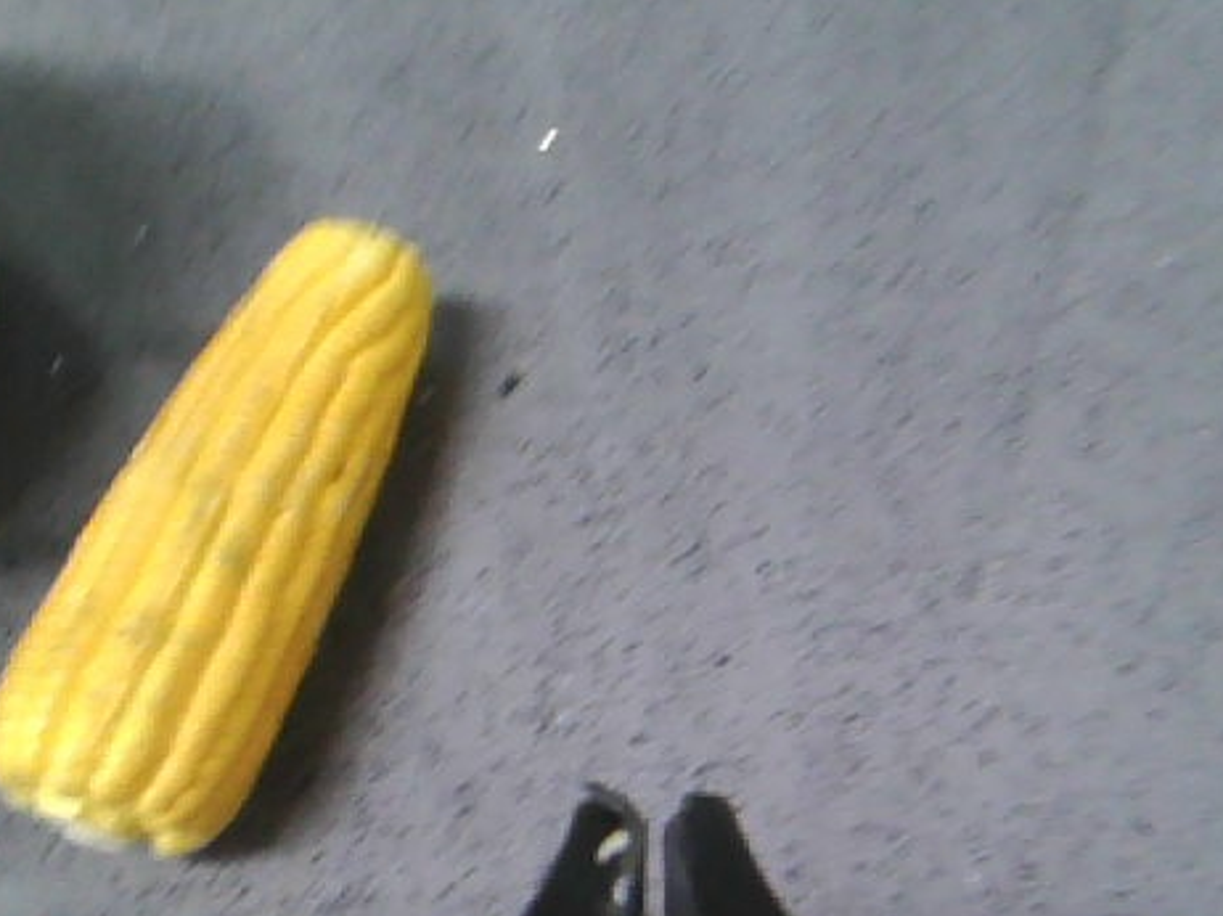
Query: The corn at (x=146, y=689) — how long is it in cm? Digits only.
Result: 14.8
Query: Could a parallel gripper set to 2 cm close around the corn at (x=146, y=689)? Answer yes or no.
Result: No.
Query: How far into the scene is the corn at (x=146, y=689), counting from the camera in cm? Digits only.
Result: 23.8
